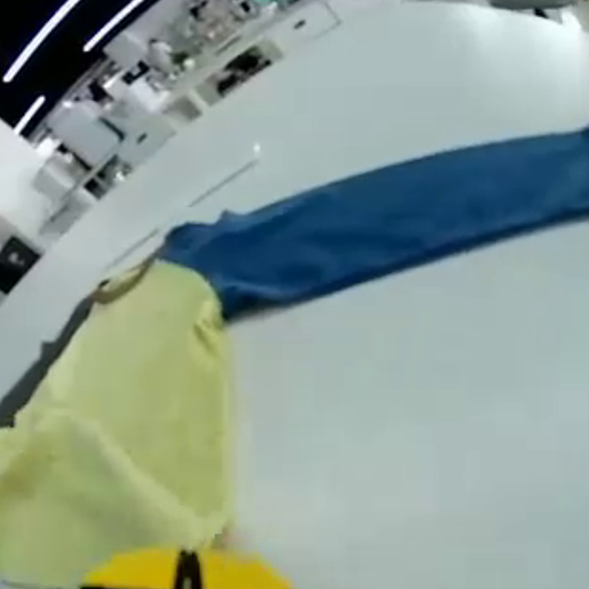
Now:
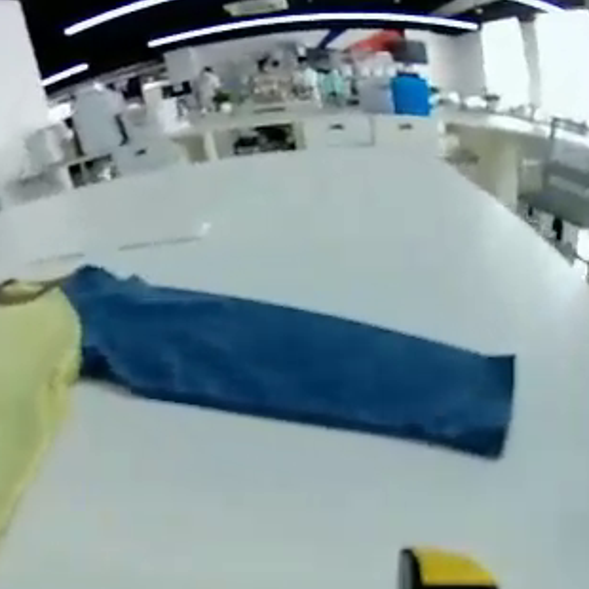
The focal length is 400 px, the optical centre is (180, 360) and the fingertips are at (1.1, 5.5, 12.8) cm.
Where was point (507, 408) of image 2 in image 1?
out of view
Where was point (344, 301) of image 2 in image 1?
[427, 139]
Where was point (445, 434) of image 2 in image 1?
out of view
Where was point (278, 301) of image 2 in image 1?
[373, 167]
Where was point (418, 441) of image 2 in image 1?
[568, 221]
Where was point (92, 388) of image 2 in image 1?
[243, 321]
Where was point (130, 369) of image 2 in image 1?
[274, 286]
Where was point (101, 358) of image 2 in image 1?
[240, 291]
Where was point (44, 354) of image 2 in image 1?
[180, 317]
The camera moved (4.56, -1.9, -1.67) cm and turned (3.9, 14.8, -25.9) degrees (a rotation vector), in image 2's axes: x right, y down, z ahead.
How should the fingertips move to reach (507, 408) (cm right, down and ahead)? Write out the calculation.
Same point in image 1: out of view, so can't triangulate
Estimated depth ≈ 17.8 cm
Right of the camera ≈ 19.5 cm
Down from the camera ≈ 2.8 cm
Offset = (right, down, depth) - fingertips = (19.5, 2.8, 17.8) - (1.1, 5.5, 12.8) = (18.4, -2.7, 5.0) cm
Between the fingers? no
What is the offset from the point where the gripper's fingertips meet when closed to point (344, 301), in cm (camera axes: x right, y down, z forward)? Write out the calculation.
Same point in image 1: (427, 139)
Lens distortion: too large to triangulate
Estimated depth ≈ 31.1 cm
Right of the camera ≈ 13.7 cm
Down from the camera ≈ -5.0 cm
Offset = (right, down, depth) - fingertips = (13.7, -5.0, 31.1) - (1.1, 5.5, 12.8) = (12.6, -10.5, 18.3) cm
Between the fingers? no
